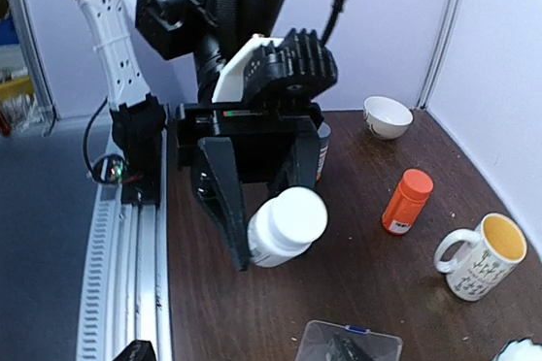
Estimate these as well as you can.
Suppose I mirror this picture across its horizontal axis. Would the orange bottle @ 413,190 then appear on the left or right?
Right
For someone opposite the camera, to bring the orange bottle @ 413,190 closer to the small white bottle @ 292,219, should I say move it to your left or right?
Right
